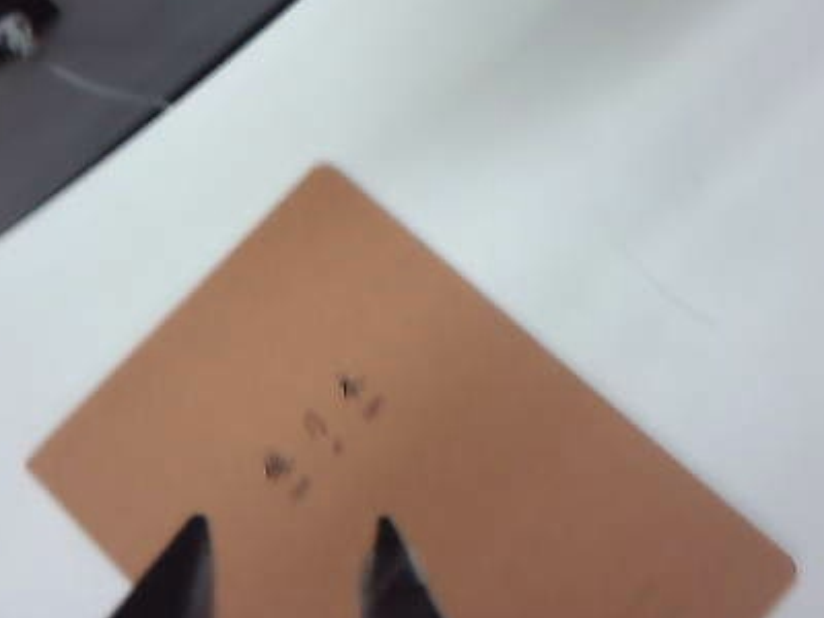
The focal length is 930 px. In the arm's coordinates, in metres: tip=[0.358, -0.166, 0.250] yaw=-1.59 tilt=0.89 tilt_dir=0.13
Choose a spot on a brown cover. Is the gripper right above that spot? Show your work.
Brown cover: at (332, 388)
Going straight down, the gripper lands at: (482, 551)
Gap right in the picture ~ -0.061 m
Gap up in the picture ~ 0.061 m
Picture right, in the arm's axes = (cos(yaw), sin(yaw)) = (cos(-1.59), sin(-1.59)) = (-0.019, -1.000)
Picture up, in the arm's axes = (-sin(yaw), cos(yaw)) = (1.000, -0.019)
Move = gap right * picture right + gap up * picture up = -0.061 * (-0.019, -1.000) + 0.061 * (1.000, -0.019) = (0.062, 0.060) m
New position = tip + move = (0.358, -0.166) + (0.062, 0.060) = (0.420, -0.106) m
Length of the move = sqrt(0.062**2 + 0.060**2) = 0.086 m
Lined up (within 0.02 m)? 0.086 >= 0.02, so no
